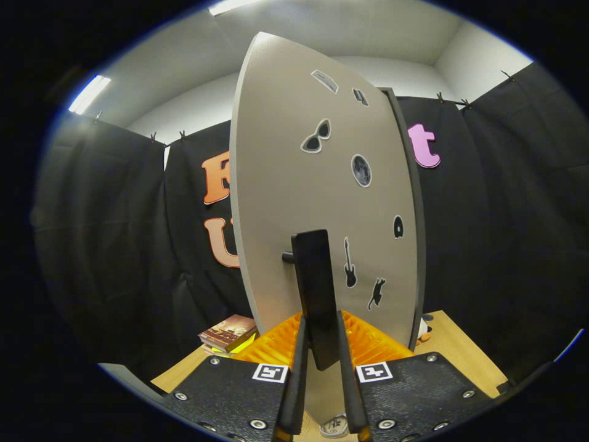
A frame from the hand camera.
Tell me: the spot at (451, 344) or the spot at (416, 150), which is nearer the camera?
The spot at (451, 344).
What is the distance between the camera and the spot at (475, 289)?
Roughly 689 mm.
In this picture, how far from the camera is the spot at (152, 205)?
Roughly 937 mm.
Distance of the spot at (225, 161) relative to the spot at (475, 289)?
Roughly 1540 mm.
